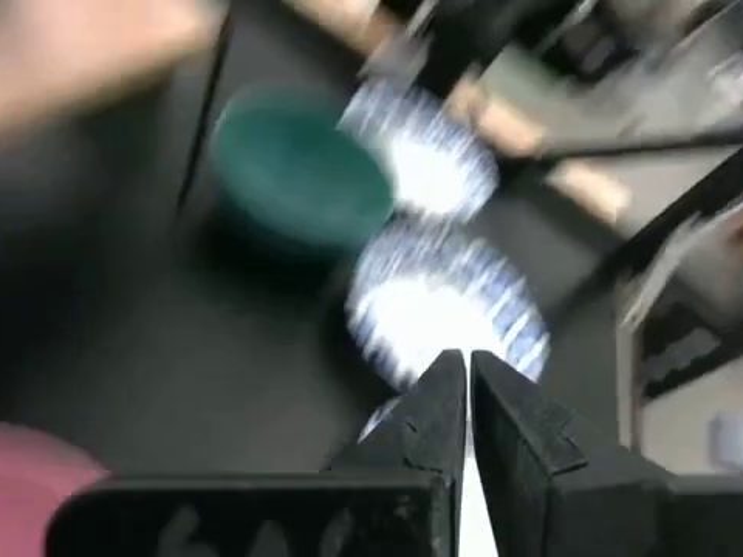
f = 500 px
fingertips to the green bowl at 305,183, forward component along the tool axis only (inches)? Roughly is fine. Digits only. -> 14
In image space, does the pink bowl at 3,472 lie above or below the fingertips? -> Below.
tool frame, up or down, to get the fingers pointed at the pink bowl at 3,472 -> down
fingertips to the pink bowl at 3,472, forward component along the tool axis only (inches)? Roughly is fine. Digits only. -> 3
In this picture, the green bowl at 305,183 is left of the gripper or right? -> left
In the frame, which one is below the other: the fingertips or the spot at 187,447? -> The spot at 187,447.
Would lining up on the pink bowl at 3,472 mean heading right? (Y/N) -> N.
